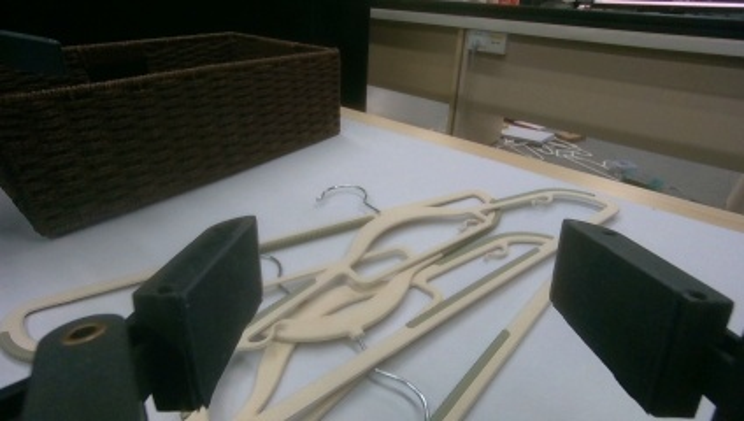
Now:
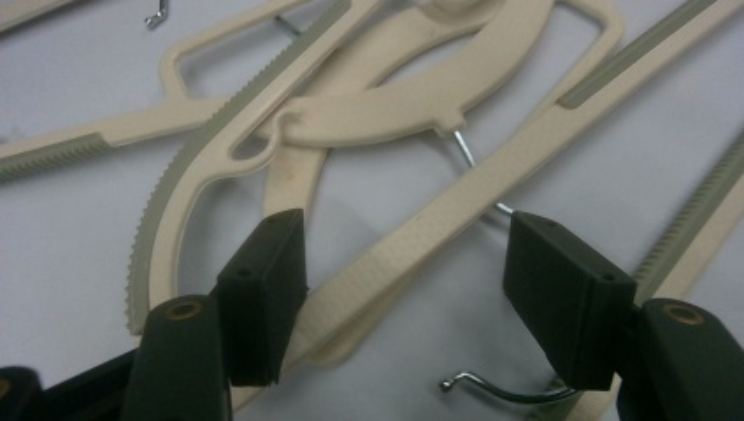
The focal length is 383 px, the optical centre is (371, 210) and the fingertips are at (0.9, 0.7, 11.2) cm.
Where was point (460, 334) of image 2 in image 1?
out of view
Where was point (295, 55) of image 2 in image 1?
[285, 301]
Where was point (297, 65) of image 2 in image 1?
[285, 305]
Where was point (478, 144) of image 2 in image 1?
[369, 344]
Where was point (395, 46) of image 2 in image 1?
[334, 300]
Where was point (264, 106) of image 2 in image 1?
[267, 321]
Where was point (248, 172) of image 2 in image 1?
[254, 351]
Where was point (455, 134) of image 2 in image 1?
[359, 339]
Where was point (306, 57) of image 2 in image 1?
[290, 302]
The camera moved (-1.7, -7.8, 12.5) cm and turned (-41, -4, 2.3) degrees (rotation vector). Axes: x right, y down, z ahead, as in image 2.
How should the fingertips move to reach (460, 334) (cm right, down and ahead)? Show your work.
Match in image 1: out of view, so can't triangulate
Depth ≈ 10.7 cm
Right of the camera = (x - centre x) × depth / focal length = (460 - 371) × 10.7 / 383 = 2.5 cm
Down from the camera = (y - centre y) × depth / focal length = (334 - 210) × 10.7 / 383 = 3.5 cm
Offset = (right, down, depth) - fingertips = (2.5, 3.5, 10.7) - (0.9, 0.7, 11.2) = (1.6, 2.8, -0.5) cm
Between the fingers? no
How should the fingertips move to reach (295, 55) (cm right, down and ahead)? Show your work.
Match in image 1: (285, 301)
Lens distortion: small
Corrected for the turn = (285, 301) rotated by (41, 4, -2.3) degrees = (305, 14)
Shift in y = 14 - 55 = -41 px
Pixels from centre = 14 - 210 = -196 px
Depth = (focal length × move down - pixels from centre × move ahead) / shift = (383 × (-7.8) - (-196) × 12.5) / (-41) = (-2987.4 - (-2450)) / (-41) = -537.4 / (-41) = 13.1 cm
Right of the camera = (x - centre x) × depth / focal length = (295 - 371) × 13.1 / 383 = -2.6 cm
Down from the camera = (y - centre y) × depth / focal length = (55 - 210) × 13.1 / 383 = -5.3 cm
Offset = (right, down, depth) - fingertips = (-2.6, -5.3, 13.1) - (0.9, 0.7, 11.2) = (-3.5, -6.0, 1.9) cm
Between the fingers? no
